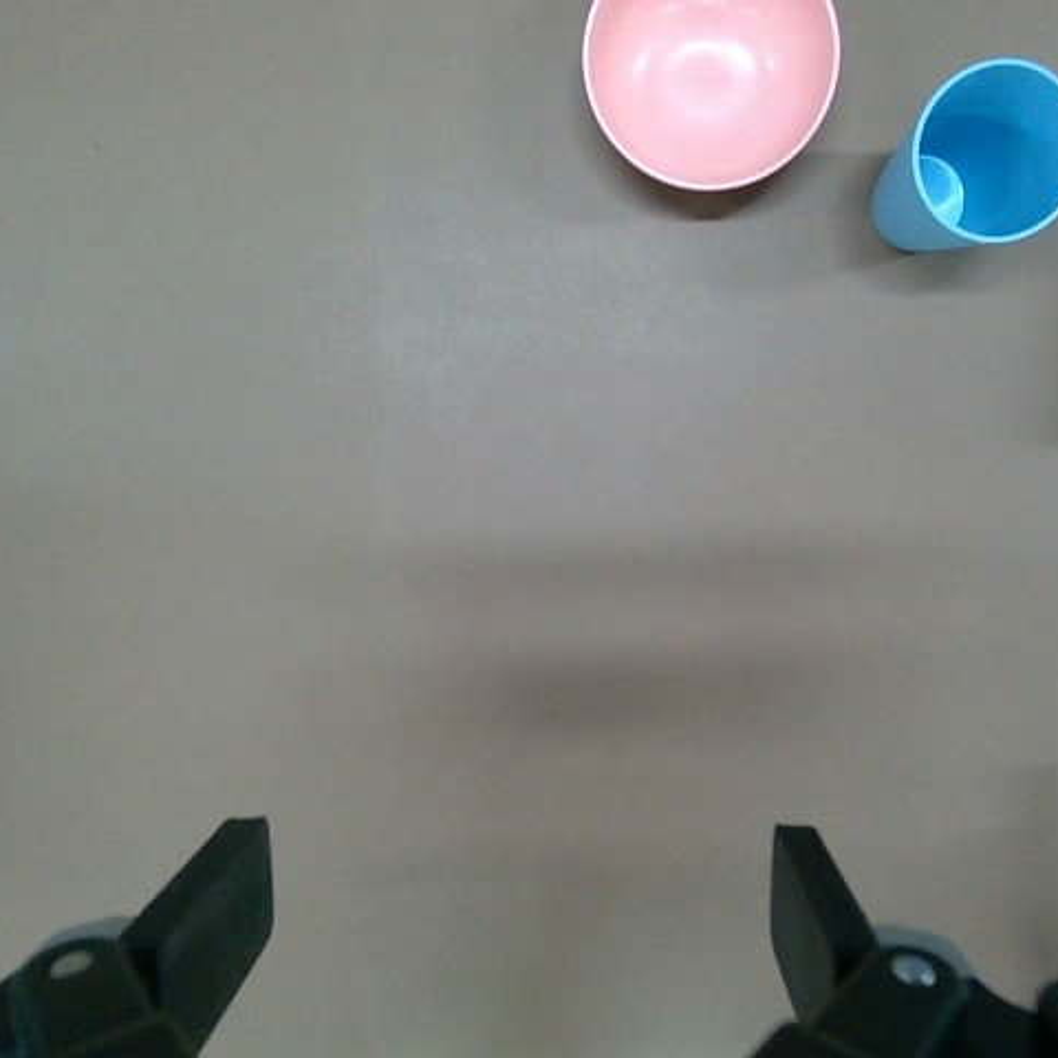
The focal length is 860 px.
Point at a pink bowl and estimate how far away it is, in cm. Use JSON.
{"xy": [708, 89], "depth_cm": 49.0}
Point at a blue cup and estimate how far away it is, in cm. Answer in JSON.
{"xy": [988, 166], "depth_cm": 47.0}
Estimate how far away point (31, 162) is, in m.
0.510
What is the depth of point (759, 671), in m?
0.552
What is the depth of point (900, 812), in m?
0.565
